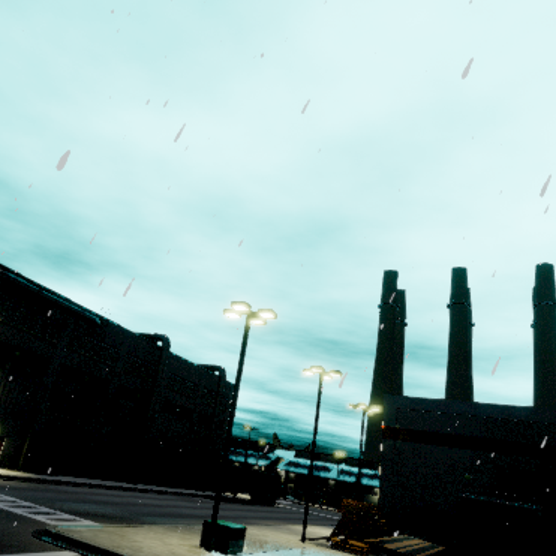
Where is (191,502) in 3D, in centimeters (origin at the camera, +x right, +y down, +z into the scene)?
(-809, 2069, 4241)

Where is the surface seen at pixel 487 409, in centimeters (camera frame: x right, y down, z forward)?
(1499, 979, 3636)

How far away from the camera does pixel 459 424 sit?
36817 mm

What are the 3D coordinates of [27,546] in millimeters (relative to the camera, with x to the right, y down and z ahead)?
(-7834, 8427, 13921)

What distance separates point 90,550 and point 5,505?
8.75 m

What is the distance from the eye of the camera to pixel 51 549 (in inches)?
559

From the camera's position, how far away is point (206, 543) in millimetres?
18437

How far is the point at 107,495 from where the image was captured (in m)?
34.1

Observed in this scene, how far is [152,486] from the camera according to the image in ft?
165

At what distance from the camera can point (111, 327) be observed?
4713cm

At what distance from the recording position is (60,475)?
39897mm

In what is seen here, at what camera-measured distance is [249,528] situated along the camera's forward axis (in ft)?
94.6

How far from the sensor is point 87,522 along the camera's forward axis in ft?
67.5
